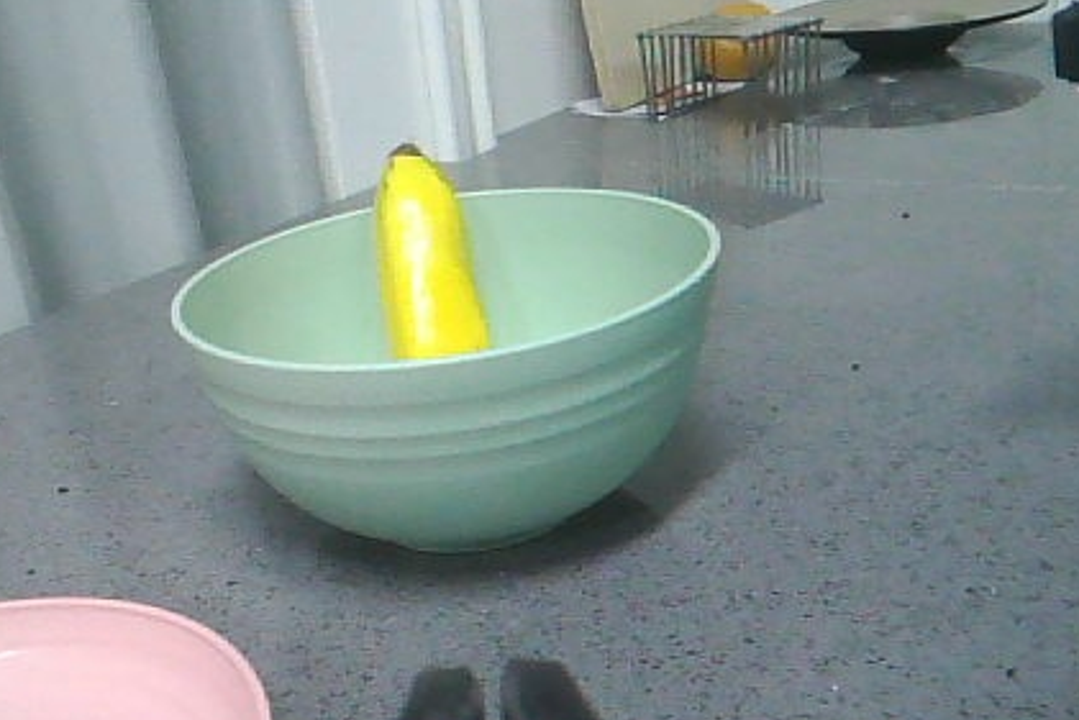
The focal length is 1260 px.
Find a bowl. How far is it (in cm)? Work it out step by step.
Pixel: (470, 449)
Endpoints: (218, 412), (702, 335)
Size in the image = √((702 - 218)² + (412 - 335)²) = 490 px
Physical size ≈ 16.0 cm
Depth = focal length × physical size / size in the image = 1260 × 16.0 / 490 = 41.1 cm
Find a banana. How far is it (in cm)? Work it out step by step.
Pixel: (431, 295)
Endpoints: (381, 258), (464, 243)
Size in the image = √((464 - 381)² + (258 - 243)²) = 84 px
Physical size ≈ 3.4 cm
Depth = focal length × physical size / size in the image = 1260 × 3.4 / 84 = 51.0 cm
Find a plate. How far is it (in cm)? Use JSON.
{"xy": [916, 21], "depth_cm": 110.2}
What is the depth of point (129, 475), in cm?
54.8
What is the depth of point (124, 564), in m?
0.476
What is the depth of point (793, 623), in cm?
40.3
